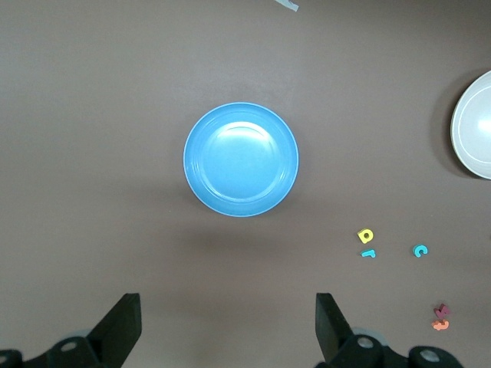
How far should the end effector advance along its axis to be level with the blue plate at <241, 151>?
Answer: The gripper's remaining advance to be level with the blue plate at <241, 151> is 37.2 centimeters.
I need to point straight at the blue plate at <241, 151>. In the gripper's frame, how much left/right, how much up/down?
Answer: In the end effector's frame, pointing the fingers straight at the blue plate at <241, 151> calls for a shift of 0.2 centimeters left and 9.3 centimeters up.
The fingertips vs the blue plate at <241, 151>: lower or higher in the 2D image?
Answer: In the 2D image, the fingertips appear lower than the blue plate at <241, 151>.
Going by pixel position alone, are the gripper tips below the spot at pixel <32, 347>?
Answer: No.
